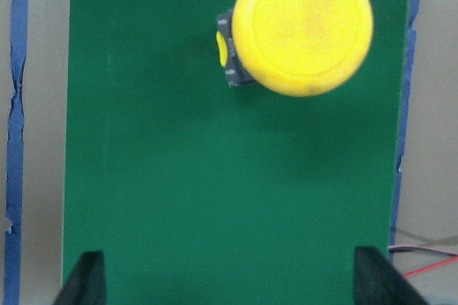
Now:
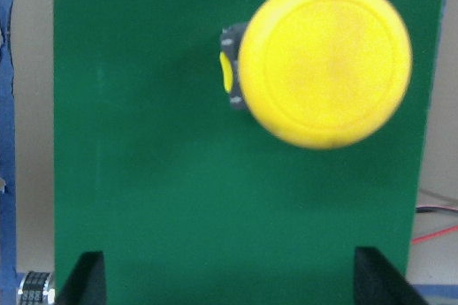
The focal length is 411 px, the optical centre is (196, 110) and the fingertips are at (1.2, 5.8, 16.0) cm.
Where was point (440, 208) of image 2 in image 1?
[417, 247]
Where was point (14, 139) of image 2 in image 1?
[22, 182]
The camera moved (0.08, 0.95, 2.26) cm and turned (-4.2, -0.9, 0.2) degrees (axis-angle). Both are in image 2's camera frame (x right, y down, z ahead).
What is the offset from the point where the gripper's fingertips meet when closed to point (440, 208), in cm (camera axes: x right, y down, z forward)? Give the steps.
In image 1: (417, 247)
Lens distortion: small
Corrected for the turn = (417, 247) rotated by (4.2, 0.9, -0.2) degrees = (421, 215)
Shift in x = 421 - 440 = -19 px
Pixels from centre = 421 - 196 = 225 px
Depth = (focal length * move right - pixels from centre * move ahead) / shift = (411 * 0.08 - 225 * 2.26) / (-19) = (32.88 - 508.5) / (-19) = -475.62 / (-19) = 25.0 cm
Right of the camera = (x - centre x) * depth / focal length = (440 - 196) * 25.0 / 411 = 14.8 cm
Down from the camera = (y - centre y) * depth / focal length = (208 - 110) * 25.0 / 411 = 6.0 cm
From the fingertips = (right, down, depth) - fingertips = (14.8, 6.0, 25.0) - (1.2, 5.8, 16.0) = (13.6, 0.2, 9.0) cm
Is that point where the fingertips would close? no
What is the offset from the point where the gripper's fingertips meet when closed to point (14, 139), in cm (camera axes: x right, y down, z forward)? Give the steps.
In image 1: (22, 182)
Lens distortion: small
Corrected for the turn = (22, 182) rotated by (4.2, 0.9, -0.2) degrees = (31, 152)
Shift in x = 31 - 14 = 17 px
Pixels from centre = 31 - 196 = -165 px
Depth = (focal length * move right - pixels from centre * move ahead) / shift = (411 * 0.08 - (-165) * 2.26) / 17 = (32.88 - (-372.9)) / 17 = 405.78 / 17 = 23.9 cm
Right of the camera = (x - centre x) * depth / focal length = (14 - 196) * 23.9 / 411 = -10.6 cm
Down from the camera = (y - centre y) * depth / focal length = (139 - 110) * 23.9 / 411 = 1.7 cm
From the fingertips = (right, down, depth) - fingertips = (-10.6, 1.7, 23.9) - (1.2, 5.8, 16.0) = (-11.8, -4.1, 7.9) cm
Is that point where the fingertips would close? no
